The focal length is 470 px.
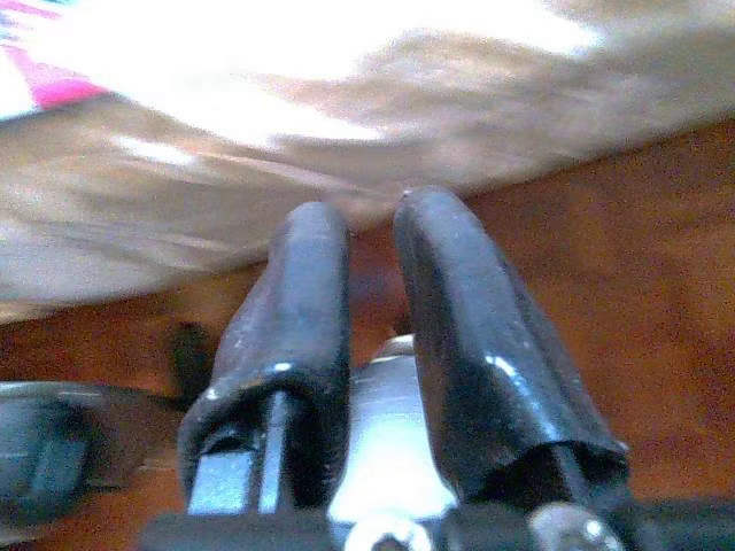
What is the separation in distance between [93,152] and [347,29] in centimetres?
16.8

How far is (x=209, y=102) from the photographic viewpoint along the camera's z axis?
0.858 feet

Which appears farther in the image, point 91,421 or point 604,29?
point 91,421

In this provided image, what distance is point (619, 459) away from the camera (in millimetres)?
64

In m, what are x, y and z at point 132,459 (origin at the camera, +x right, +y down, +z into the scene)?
(-0.190, 0.153, 0.368)

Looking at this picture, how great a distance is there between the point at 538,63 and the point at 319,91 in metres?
0.143

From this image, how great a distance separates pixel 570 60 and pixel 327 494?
31.6 cm

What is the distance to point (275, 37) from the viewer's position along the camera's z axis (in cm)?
24.8

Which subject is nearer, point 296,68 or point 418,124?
point 296,68

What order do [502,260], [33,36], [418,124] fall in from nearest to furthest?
[502,260]
[33,36]
[418,124]

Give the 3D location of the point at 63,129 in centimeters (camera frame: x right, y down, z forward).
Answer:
(-17.3, -8.2, 25.9)

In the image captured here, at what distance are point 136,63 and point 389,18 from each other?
5.52 inches

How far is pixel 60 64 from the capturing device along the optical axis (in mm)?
244

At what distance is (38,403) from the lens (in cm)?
31.0

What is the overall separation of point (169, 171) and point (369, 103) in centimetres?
14.0

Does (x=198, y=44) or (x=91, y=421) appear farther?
(x=91, y=421)

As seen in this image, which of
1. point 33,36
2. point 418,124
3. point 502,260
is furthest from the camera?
point 418,124

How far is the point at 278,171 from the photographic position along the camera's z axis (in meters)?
0.322

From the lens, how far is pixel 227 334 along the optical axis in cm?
6.7

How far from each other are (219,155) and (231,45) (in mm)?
73

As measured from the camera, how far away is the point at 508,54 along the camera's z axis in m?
0.282

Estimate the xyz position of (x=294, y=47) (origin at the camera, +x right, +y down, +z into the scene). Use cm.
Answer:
(-4.0, -12.4, 25.2)

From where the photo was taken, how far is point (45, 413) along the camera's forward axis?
31.3 cm
